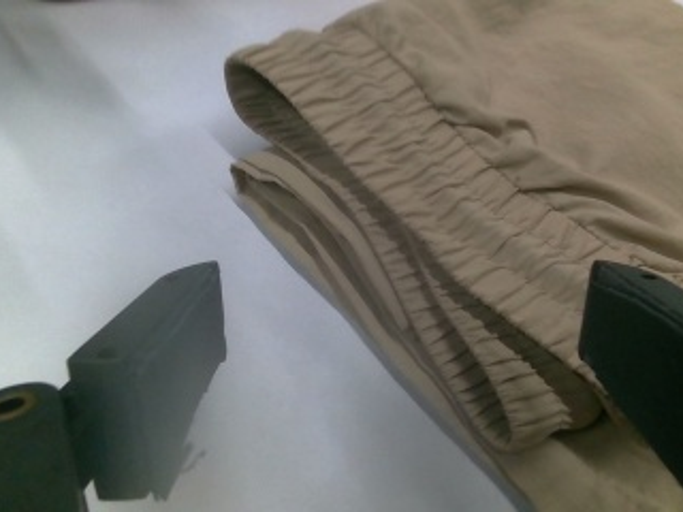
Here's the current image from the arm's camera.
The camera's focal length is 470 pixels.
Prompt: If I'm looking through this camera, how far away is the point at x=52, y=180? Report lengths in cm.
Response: 18.6 centimetres.

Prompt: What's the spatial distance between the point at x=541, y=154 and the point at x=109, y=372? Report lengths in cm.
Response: 14.7 centimetres.

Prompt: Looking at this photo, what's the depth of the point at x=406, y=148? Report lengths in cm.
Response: 15.6 centimetres.

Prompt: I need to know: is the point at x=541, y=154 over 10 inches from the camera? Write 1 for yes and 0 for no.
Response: 0

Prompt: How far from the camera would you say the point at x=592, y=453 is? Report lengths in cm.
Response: 11.9 centimetres.

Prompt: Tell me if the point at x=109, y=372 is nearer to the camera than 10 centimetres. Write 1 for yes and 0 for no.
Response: 1

